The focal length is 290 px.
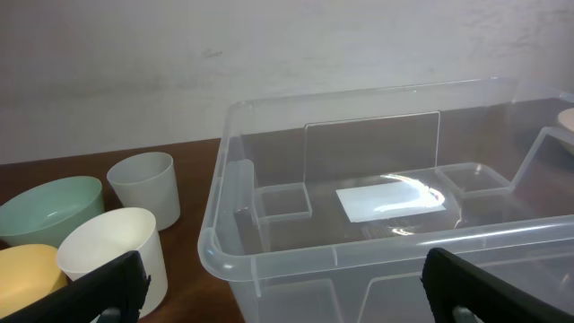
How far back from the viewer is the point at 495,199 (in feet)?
1.23

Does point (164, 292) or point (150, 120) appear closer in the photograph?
point (164, 292)

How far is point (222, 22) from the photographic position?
531mm

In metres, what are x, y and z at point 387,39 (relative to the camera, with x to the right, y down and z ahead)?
(0.197, -0.246, 0.578)

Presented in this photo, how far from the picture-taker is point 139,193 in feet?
1.10

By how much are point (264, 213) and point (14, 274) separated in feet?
0.87

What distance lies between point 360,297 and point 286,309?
0.04 metres

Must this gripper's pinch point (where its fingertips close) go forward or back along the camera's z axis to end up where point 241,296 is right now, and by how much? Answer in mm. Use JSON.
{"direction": "forward", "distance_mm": 58}

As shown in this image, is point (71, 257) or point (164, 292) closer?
point (71, 257)

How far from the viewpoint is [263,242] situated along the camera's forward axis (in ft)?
1.07

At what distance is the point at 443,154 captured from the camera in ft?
1.42

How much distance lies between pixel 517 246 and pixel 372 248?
84 mm

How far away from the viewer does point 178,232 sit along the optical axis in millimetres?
374

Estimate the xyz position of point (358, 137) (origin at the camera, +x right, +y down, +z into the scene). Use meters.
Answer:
(0.096, -0.034, 0.401)

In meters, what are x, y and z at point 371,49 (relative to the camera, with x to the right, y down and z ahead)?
(0.168, -0.226, 0.584)

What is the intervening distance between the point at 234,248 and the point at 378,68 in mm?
514

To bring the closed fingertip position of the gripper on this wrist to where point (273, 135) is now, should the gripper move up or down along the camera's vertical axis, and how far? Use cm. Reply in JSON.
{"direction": "up", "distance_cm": 6.8}

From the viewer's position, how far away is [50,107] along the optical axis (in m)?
0.56

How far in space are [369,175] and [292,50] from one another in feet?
0.97

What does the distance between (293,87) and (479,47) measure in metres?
0.40

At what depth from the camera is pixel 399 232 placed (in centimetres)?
33.3

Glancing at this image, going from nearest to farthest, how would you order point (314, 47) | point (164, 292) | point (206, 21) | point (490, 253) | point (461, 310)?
point (461, 310)
point (490, 253)
point (164, 292)
point (206, 21)
point (314, 47)

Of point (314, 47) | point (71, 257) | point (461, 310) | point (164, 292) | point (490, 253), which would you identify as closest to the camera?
point (461, 310)

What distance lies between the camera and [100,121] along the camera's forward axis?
58.8cm

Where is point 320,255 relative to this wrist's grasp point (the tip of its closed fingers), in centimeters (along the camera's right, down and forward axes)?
(1.7, 1.3, 5.2)

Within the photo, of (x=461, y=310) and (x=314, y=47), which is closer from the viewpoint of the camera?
(x=461, y=310)

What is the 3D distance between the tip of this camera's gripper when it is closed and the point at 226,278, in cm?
6.7
